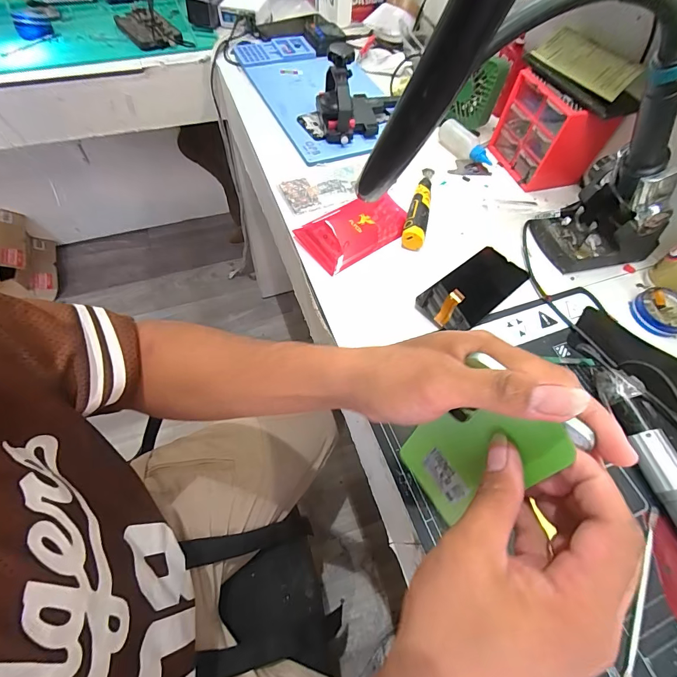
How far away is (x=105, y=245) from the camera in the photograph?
4.638 ft

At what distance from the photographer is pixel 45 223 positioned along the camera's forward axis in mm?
1242

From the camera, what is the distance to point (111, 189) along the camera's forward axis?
50.79 inches

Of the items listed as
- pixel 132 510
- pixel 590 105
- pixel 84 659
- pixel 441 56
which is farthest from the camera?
pixel 590 105

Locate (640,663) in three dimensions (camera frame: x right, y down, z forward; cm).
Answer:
(23.1, 24.9, 27.7)

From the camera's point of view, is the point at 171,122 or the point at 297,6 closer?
the point at 171,122

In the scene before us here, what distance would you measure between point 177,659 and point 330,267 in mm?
412

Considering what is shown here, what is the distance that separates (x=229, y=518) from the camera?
48.3 centimetres

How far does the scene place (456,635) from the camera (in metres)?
0.156

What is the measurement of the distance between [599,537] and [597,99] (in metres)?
0.549

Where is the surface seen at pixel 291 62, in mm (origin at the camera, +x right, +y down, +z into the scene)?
(-92, -542, 709)

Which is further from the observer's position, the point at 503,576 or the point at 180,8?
the point at 180,8

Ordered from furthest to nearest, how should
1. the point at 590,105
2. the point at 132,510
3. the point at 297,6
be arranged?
the point at 297,6 > the point at 590,105 > the point at 132,510

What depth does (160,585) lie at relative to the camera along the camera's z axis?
31.1cm

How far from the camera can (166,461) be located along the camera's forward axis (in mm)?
495

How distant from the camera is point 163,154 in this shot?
4.009 ft

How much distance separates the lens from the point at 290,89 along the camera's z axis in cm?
66.7

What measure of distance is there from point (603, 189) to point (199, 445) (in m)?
0.653

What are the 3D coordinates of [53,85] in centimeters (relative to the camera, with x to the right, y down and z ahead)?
(-49.8, -44.3, 63.3)

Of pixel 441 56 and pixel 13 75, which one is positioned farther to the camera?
pixel 13 75

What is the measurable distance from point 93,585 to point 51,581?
0.117 ft

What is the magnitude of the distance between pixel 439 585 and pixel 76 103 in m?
0.916

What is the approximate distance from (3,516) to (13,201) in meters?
1.428
